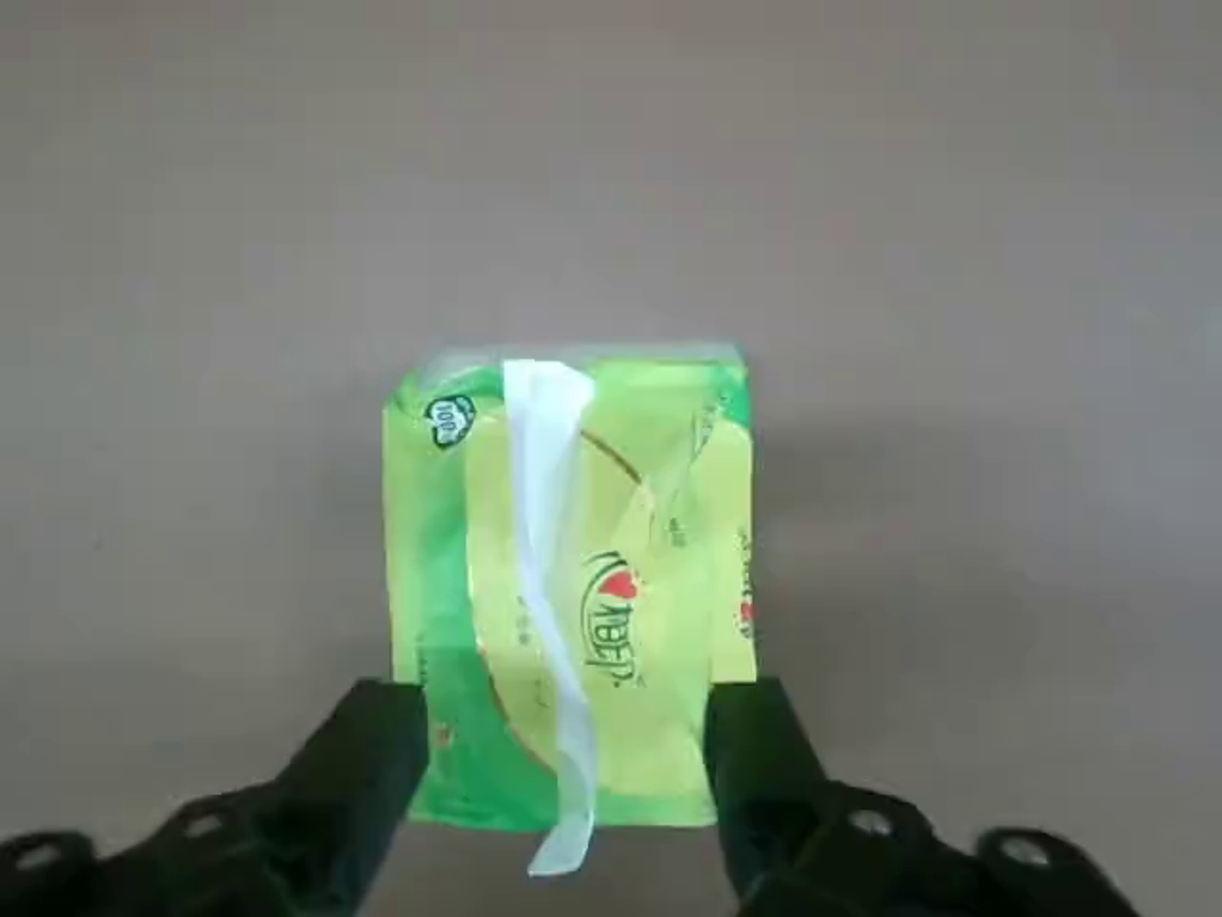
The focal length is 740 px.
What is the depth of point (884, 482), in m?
0.25
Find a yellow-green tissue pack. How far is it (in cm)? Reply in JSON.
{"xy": [566, 495], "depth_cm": 17.6}
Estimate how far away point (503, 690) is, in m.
0.19
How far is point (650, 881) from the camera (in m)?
0.26
